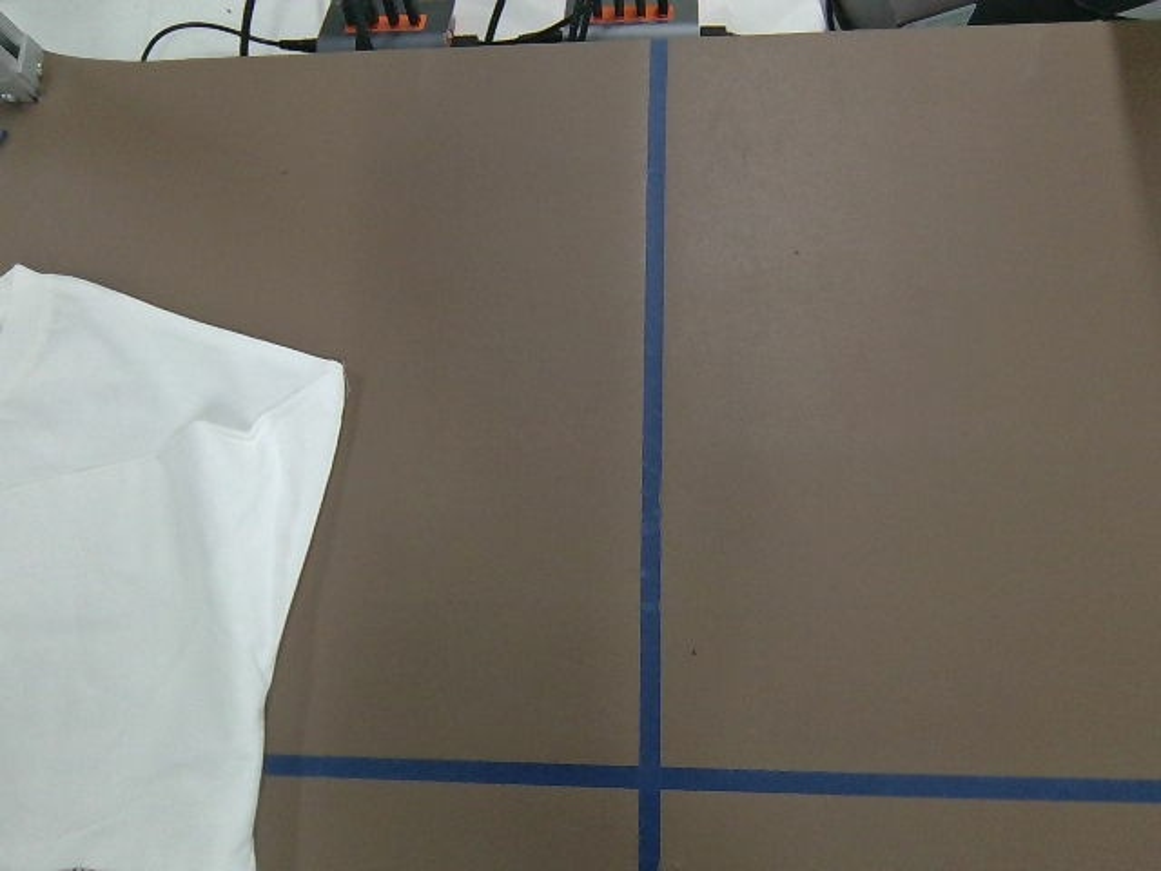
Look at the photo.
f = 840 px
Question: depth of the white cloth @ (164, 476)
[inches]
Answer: 17.5 inches

